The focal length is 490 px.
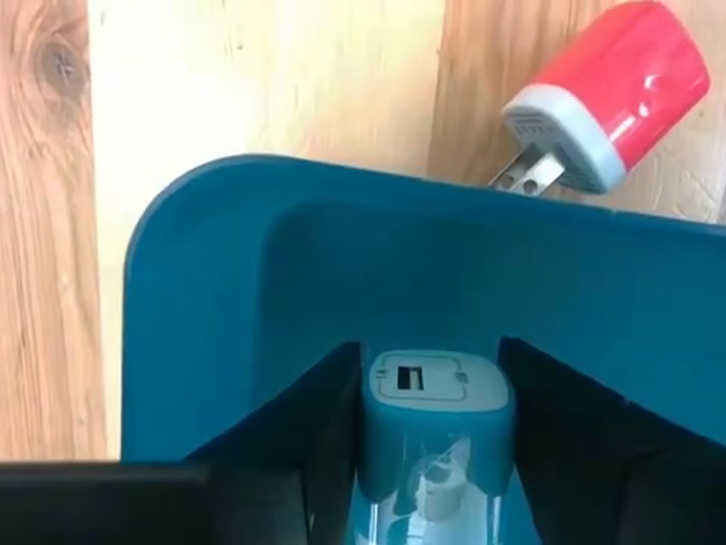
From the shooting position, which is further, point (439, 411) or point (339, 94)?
point (339, 94)

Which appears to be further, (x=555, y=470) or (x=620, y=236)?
(x=620, y=236)

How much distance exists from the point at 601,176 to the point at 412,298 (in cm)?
6.0

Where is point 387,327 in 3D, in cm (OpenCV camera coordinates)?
(0.7, 1.6, 14.3)

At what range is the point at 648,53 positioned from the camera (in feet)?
0.340

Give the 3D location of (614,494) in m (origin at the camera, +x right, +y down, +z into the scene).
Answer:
(0.032, 0.028, 0.059)

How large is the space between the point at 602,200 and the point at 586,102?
4.5 centimetres

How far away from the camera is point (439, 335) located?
14.5cm

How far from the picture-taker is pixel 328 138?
0.132 m

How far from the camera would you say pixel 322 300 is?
14.1cm

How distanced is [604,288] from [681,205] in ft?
0.112

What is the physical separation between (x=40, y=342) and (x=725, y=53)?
208 mm

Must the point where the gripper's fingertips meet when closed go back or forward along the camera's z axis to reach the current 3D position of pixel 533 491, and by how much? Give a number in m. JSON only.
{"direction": "back", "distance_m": 0.025}

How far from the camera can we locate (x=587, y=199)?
5.45 inches

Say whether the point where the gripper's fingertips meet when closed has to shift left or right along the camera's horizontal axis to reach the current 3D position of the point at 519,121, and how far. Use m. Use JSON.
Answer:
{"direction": "right", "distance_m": 0.021}

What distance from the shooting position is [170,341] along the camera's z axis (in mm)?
142

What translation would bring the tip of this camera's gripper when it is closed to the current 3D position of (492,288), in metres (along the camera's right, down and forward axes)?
(0.022, -0.016, 0.033)

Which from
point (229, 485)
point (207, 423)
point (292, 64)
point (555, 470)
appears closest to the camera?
point (229, 485)

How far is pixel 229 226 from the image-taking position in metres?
0.135

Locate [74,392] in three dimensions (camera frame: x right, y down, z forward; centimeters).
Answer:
(-8.2, 3.4, 14.3)

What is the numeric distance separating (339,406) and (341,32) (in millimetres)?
96

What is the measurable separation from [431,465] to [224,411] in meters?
0.084

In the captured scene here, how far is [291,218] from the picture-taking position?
0.135 metres

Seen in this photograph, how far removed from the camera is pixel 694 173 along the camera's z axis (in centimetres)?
13.9

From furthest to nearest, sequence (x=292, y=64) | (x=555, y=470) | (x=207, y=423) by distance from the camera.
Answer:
(x=207, y=423)
(x=292, y=64)
(x=555, y=470)

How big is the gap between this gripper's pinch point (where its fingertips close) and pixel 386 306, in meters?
0.036
